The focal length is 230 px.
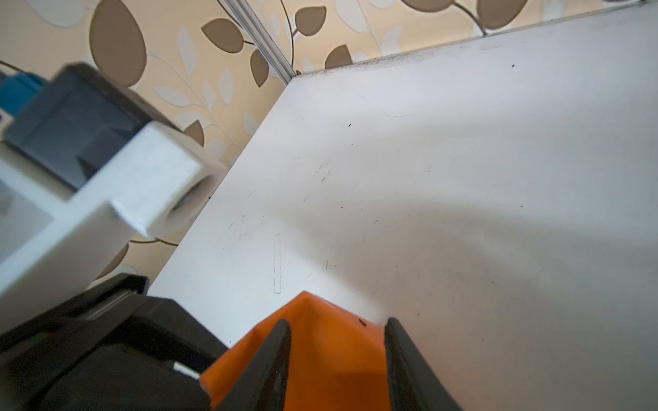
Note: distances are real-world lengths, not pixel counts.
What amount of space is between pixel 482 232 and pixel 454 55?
0.929 feet

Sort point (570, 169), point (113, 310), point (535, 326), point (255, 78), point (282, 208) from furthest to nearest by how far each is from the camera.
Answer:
point (255, 78), point (282, 208), point (570, 169), point (535, 326), point (113, 310)

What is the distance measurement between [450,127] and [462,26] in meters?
0.208

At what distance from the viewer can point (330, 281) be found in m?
0.279

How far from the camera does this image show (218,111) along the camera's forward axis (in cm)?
59.4

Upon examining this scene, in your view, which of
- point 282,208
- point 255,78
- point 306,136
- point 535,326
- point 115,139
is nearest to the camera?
point 115,139

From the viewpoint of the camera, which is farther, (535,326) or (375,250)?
(375,250)

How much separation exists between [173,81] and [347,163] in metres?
0.455

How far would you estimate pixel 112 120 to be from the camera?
7.0cm

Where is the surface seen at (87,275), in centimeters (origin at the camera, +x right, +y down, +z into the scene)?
(-9.4, 2.7, 8.7)

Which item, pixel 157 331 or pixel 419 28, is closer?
pixel 157 331

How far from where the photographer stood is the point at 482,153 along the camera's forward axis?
0.852 feet

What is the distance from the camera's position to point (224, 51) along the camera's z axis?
1.898ft

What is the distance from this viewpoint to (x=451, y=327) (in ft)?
0.650

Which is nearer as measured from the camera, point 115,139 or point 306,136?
point 115,139

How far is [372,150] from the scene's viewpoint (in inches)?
13.82

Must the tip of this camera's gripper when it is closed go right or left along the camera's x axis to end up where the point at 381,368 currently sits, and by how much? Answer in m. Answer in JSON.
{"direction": "right", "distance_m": 0.021}

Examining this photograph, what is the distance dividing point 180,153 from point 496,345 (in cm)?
23.6

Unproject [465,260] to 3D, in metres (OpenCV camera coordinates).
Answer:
(0.121, 0.053, 0.217)

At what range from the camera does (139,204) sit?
7.2 centimetres

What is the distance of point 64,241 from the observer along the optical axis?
0.069 meters

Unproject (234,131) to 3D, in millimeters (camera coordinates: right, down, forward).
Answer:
(-282, -177, 633)

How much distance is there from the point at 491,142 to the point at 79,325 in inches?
13.42

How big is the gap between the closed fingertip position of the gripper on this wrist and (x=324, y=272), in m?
0.198

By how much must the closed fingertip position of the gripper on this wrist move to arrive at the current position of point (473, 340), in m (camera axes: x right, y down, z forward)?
(0.112, 0.057, 0.092)

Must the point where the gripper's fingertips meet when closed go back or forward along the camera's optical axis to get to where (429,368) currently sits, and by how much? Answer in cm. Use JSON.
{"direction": "back", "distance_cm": 2.8}

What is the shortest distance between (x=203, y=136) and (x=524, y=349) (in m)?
0.677
